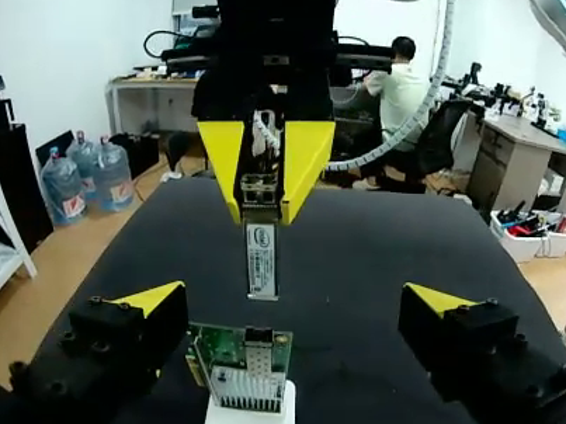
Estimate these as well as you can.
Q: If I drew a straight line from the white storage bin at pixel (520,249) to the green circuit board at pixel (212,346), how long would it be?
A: The distance is about 195.1 cm.
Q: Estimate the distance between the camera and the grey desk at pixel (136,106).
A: Estimated at 276.1 cm.
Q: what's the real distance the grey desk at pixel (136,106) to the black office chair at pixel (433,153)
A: approx 281.3 cm
